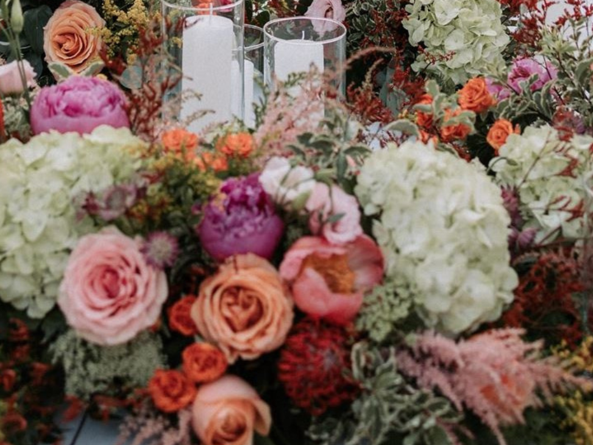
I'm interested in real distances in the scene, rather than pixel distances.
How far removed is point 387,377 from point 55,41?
931 mm

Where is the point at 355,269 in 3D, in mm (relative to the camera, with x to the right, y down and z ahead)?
(56, 45, 1082)

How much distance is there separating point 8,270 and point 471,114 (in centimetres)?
61

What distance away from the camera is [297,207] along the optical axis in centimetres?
106

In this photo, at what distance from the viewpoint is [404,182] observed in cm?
110

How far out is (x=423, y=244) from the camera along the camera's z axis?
1.07 m

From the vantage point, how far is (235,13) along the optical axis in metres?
1.53

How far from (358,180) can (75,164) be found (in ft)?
0.93

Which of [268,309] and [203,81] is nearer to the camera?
[268,309]

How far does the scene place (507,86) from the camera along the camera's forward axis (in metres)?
1.51

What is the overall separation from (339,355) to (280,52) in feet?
2.10

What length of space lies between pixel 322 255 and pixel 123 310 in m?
0.19

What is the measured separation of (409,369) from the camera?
1.03 m

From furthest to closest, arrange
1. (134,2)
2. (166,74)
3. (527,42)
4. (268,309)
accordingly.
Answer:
(134,2)
(527,42)
(166,74)
(268,309)

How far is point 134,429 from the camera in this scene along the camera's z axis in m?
1.03

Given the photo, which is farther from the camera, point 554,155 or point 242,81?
point 242,81

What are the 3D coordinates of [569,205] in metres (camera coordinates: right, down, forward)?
(0.30, -0.02, 1.24)

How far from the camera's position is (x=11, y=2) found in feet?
4.01

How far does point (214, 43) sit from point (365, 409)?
662 millimetres

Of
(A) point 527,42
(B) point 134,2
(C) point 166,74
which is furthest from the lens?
(B) point 134,2

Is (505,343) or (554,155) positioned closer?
(505,343)

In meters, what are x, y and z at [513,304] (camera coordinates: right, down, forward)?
(0.22, 0.08, 1.15)

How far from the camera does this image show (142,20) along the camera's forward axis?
1716 millimetres
